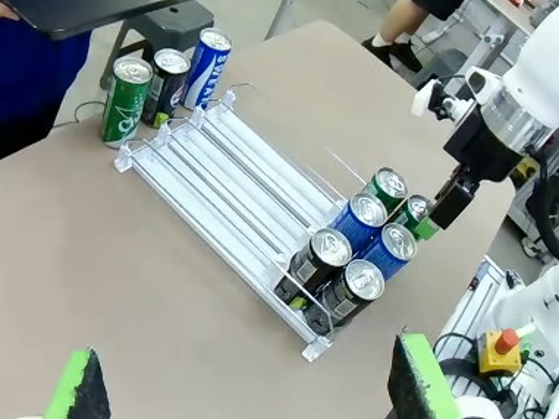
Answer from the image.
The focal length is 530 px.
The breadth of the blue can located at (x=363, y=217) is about 62 mm.
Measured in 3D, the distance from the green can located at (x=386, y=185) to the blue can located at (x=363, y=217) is 76 mm.
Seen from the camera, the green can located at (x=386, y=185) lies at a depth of 666 mm.
